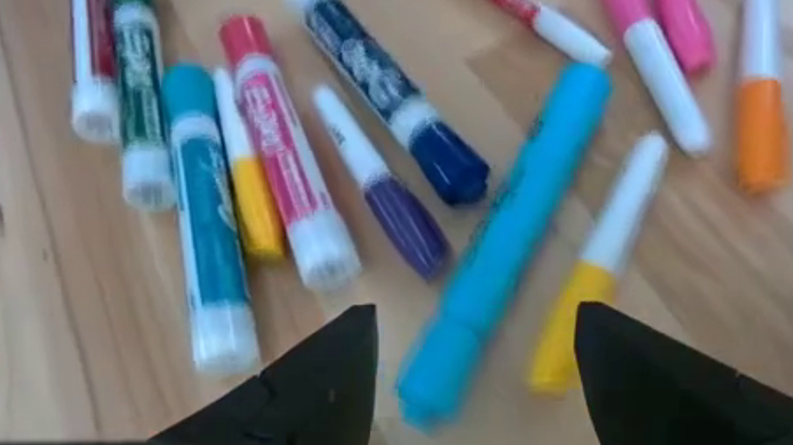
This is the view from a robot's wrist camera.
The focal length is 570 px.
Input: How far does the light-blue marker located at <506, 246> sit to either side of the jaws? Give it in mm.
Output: 11 millimetres to the right
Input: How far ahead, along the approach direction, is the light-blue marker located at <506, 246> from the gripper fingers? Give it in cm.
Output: 5 centimetres
